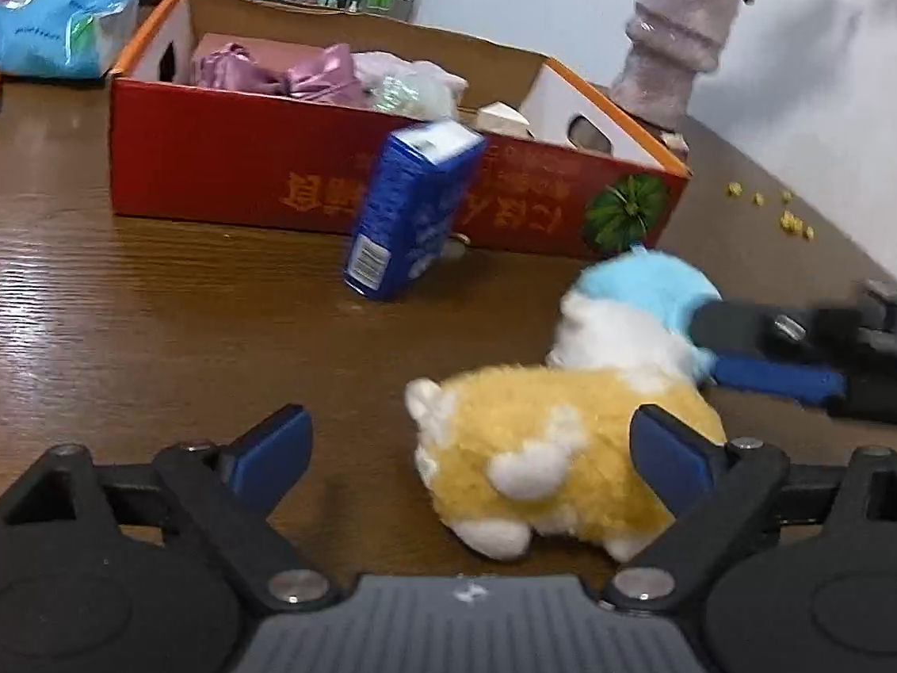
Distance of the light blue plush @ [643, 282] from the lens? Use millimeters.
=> It's roughly 293 millimeters from the lens.
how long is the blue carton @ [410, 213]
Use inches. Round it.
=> I'd guess 3 inches.
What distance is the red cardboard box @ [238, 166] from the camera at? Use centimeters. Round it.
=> About 26 centimeters.
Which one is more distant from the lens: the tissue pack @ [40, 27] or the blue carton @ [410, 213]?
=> It would be the tissue pack.
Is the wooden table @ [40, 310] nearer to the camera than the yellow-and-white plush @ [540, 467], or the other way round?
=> The closer one is the yellow-and-white plush.
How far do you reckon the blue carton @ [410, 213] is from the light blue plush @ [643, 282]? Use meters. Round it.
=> It's about 0.13 meters.
